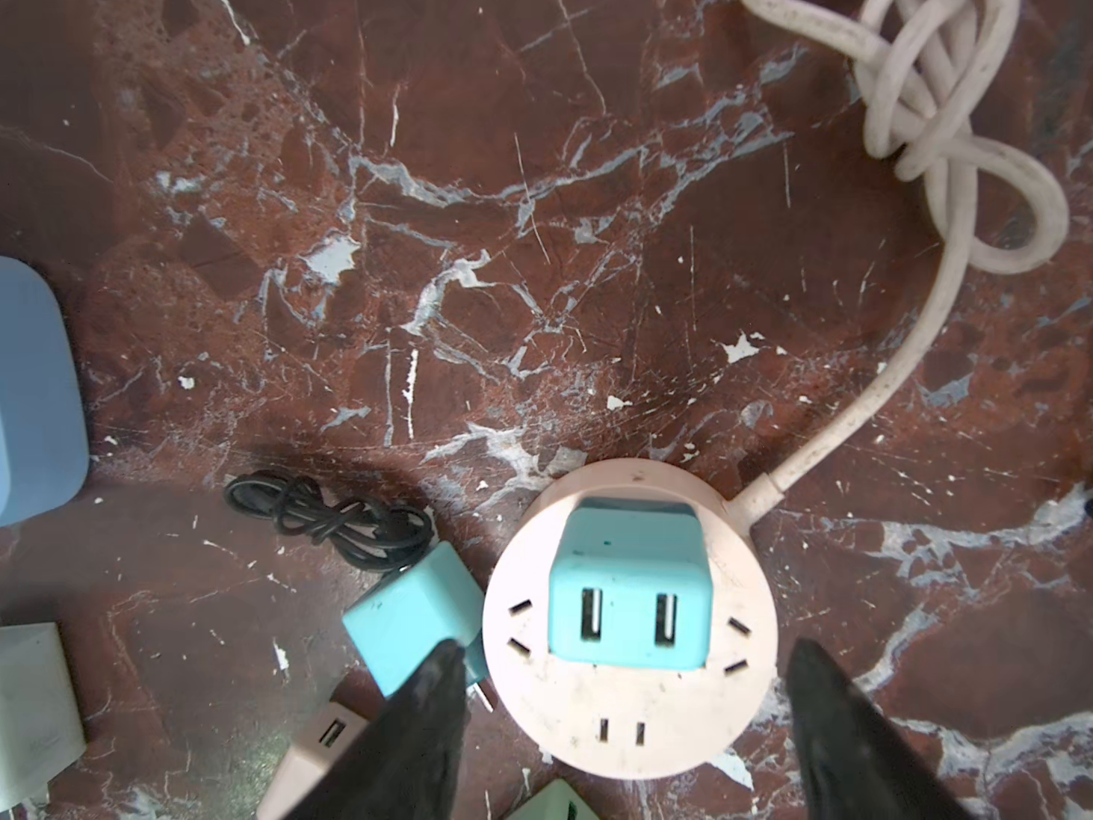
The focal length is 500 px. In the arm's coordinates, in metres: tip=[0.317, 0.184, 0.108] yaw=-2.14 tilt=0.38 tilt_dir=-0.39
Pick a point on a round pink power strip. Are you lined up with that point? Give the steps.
Round pink power strip: at (622, 738)
Going straight down, the gripper lands at: (634, 589)
Error right in the picture ~ -0.006 m
Error up in the picture ~ -0.075 m
Picture right, in the arm's axes = (cos(yaw), sin(yaw)) = (cos(-2.14), sin(-2.14)) = (-0.539, -0.842)
Picture up, in the arm's axes = (-sin(yaw), cos(yaw)) = (0.842, -0.539)
Move = error right * picture right + error up * picture up = -0.006 * (-0.539, -0.842) + (-0.075) * (0.842, -0.539) = (-0.060, 0.045) m
New position = tip + move = (0.317, 0.184) + (-0.060, 0.045) = (0.257, 0.229) m
Length of the move = sqrt((-0.060)**2 + 0.045**2) = 0.075 m
Lined up (within 0.02 m)? 0.075 >= 0.02, so no
